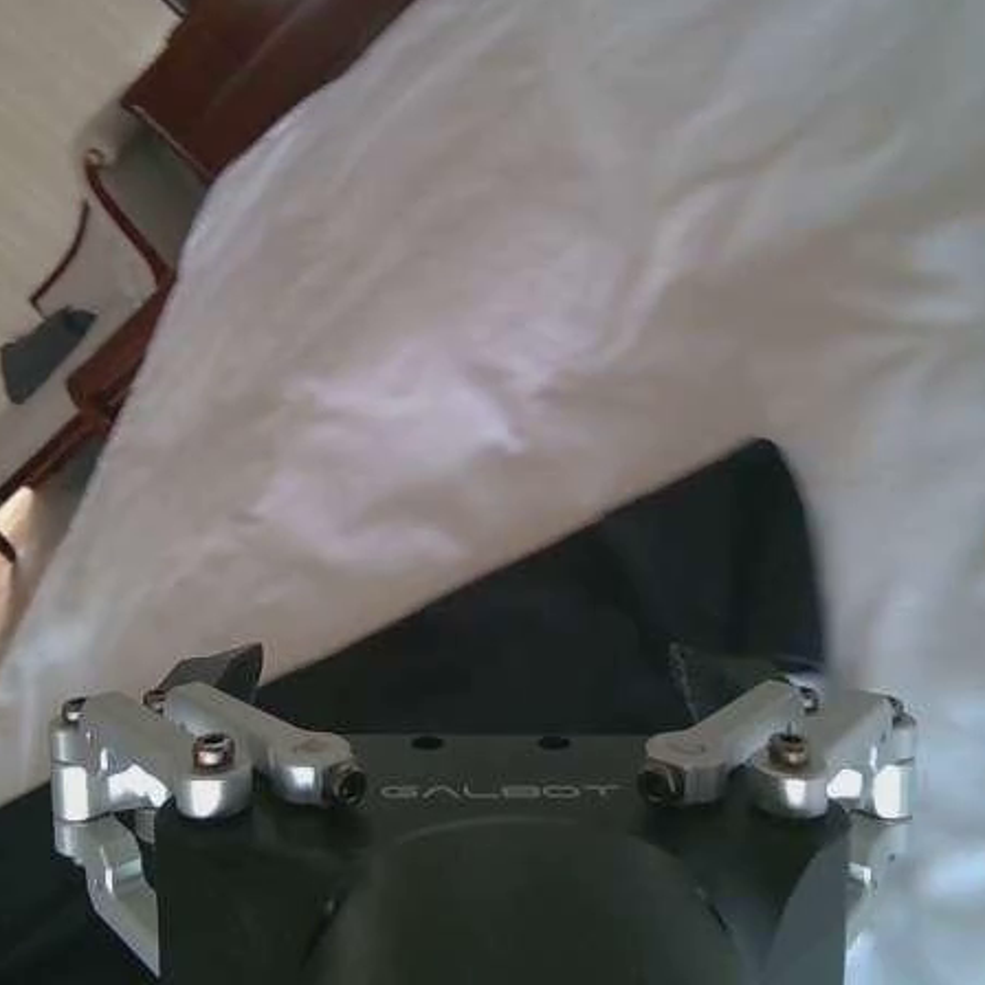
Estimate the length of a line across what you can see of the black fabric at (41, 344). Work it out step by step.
Physical span ≈ 43.7 cm
Edge pixels: (5, 381), (78, 308)
Span in pixels = √((78 − 5)² + (381 − 308)²) = 103 px
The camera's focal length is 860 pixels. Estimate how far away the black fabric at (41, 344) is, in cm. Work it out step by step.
Depth = focal length × physical span ÷ span in pixels = 860 × 43.7 ÷ 103 = 364.9 cm
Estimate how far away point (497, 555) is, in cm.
38.4
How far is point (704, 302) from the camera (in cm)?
38.9
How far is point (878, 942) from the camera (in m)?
0.193
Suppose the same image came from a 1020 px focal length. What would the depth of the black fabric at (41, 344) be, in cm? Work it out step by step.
Depth = focal length × physical span ÷ span in pixels = 1020 × 43.7 ÷ 103 = 432.8 cm
